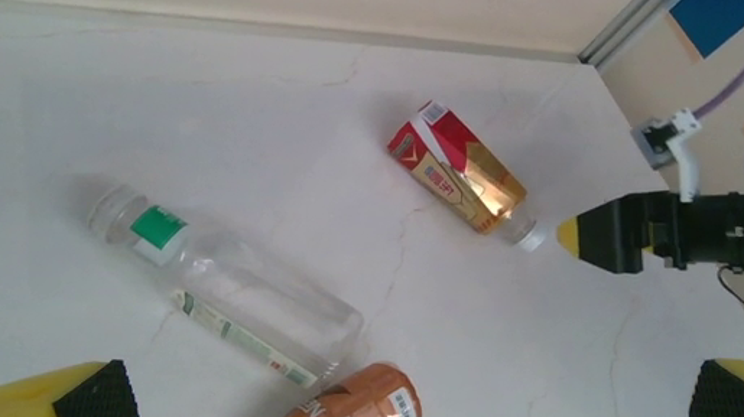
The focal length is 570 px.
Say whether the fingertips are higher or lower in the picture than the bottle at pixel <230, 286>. lower
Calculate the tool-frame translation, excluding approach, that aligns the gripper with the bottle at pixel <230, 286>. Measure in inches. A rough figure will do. 5 inches left, then 6 inches down
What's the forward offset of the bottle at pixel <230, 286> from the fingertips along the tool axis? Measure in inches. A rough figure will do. 10 inches
